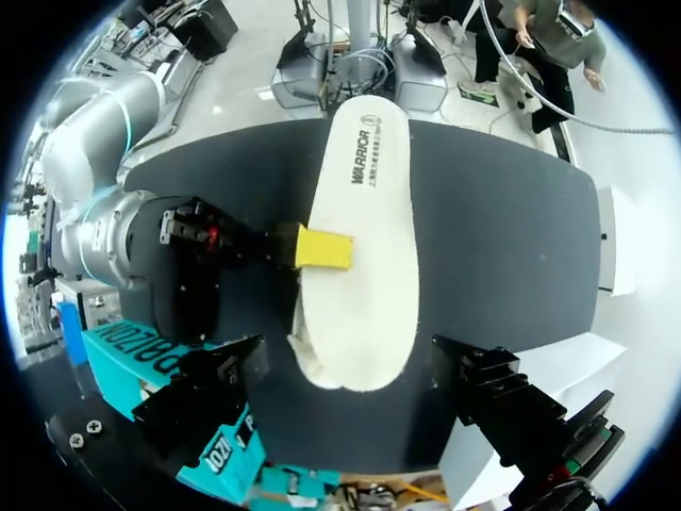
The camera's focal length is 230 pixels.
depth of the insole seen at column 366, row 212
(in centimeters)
About 15.9 centimeters

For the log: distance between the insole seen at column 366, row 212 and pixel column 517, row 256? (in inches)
About 11.6 inches

